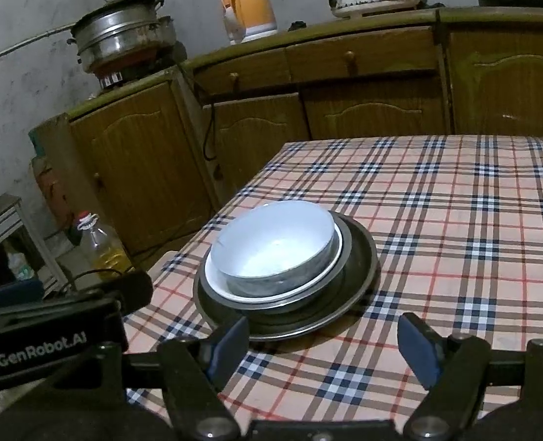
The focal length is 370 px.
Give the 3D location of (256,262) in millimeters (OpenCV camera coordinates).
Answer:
(-17, 46, 402)

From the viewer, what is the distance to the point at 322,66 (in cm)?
84.4

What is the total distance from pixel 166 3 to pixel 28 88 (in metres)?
0.901

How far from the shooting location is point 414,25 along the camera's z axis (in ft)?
2.234

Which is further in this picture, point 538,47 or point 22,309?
point 538,47

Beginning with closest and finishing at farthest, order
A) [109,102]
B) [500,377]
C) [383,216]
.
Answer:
1. [500,377]
2. [383,216]
3. [109,102]

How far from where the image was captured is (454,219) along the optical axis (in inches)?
17.01

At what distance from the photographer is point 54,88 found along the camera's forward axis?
1.776 meters

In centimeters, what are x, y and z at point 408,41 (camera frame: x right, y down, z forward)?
(28.8, -39.9, 69.4)

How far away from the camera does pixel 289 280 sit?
33.2 cm

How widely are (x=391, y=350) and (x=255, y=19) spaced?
1033 millimetres

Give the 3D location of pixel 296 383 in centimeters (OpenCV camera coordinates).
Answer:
(1.9, 14.7, 30.8)

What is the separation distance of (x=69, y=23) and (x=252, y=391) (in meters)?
2.320

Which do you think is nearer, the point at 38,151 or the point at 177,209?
the point at 177,209

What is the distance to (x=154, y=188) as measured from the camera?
1242 millimetres

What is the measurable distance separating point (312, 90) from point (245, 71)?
0.680 feet

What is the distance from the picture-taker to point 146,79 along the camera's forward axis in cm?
107.7

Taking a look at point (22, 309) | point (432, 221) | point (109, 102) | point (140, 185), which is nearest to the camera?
point (22, 309)

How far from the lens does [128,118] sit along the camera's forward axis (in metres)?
1.108

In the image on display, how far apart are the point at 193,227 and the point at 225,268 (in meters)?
0.995

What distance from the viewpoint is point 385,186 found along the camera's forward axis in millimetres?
553

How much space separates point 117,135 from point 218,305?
0.957m

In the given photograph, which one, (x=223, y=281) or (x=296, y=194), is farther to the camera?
(x=296, y=194)
